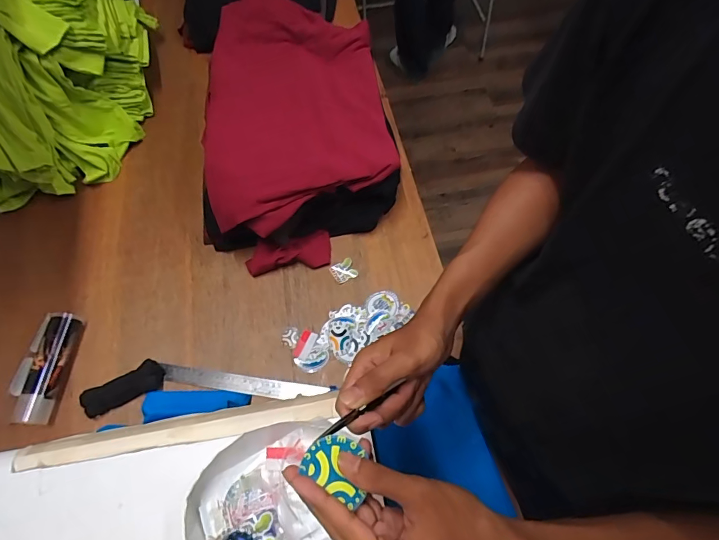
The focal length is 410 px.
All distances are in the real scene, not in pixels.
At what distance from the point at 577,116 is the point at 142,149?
849 millimetres

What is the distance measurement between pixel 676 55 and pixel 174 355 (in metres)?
0.735

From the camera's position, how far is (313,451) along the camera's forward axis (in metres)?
0.317

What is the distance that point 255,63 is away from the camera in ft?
2.837

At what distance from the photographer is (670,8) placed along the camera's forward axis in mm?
237

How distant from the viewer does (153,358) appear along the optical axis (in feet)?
2.290

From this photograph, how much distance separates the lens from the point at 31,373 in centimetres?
65.1

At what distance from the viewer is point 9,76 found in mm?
689

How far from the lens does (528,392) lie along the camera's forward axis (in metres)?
0.414

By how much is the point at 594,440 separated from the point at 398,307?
420 mm

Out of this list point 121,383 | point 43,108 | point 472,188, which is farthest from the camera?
point 472,188

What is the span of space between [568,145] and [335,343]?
18.90 inches

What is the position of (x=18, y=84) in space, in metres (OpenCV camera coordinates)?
(-0.597, -0.325, 0.697)

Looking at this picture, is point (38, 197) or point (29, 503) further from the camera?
point (38, 197)

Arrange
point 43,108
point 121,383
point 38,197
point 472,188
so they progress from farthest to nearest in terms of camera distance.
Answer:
point 472,188 → point 38,197 → point 43,108 → point 121,383

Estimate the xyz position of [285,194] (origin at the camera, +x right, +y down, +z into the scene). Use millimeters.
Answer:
(-127, -127, 691)

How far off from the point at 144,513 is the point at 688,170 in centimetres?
61.2

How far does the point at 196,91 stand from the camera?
978 mm

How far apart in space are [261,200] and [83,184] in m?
0.450

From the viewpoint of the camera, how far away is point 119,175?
2.764ft

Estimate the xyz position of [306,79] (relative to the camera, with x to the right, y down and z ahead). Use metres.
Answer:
(-0.114, -0.411, 0.882)

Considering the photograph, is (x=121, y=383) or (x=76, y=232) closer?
(x=121, y=383)

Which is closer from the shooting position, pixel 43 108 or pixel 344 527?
pixel 344 527
